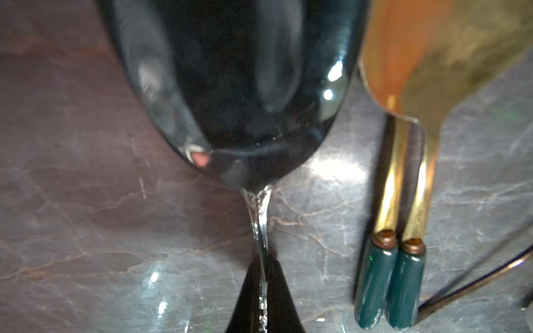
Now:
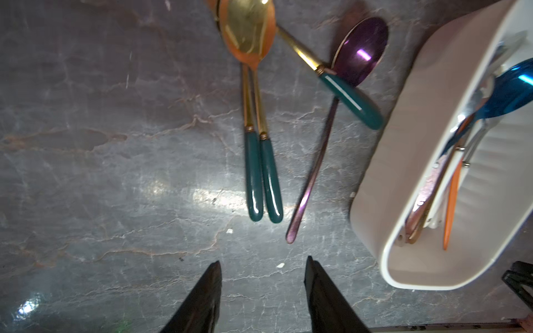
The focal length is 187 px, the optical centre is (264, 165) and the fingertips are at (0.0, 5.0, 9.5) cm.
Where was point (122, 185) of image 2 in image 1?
[177, 296]
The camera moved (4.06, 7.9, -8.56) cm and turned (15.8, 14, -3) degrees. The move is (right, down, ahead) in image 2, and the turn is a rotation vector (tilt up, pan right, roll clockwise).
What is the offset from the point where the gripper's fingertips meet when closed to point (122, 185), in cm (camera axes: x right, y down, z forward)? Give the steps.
In image 1: (177, 296)
Lens distortion: small
Corrected for the turn = (177, 296) rotated by (-15.8, -14, 3) degrees = (54, 430)
Shift in y = 430 − 185 = 245 px
Pixels from centre = 430 − 165 = 265 px
Depth = (focal length × move down − pixels from centre × move ahead) / shift = (187 × 7.9 − 265 × (-8.56)) / 245 = (1477.3 − (-2268.4)) / 245 = 3745.7 / 245 = 15.3 cm
Right of the camera ≈ -11.7 cm
Down from the camera ≈ 1.5 cm
From the fingertips = (right, down, depth) − fingertips = (-11.7, 1.5, 15.3) − (0.0, 5.0, 9.5) = (-11.7, -3.5, 5.8) cm
Between the fingers? no
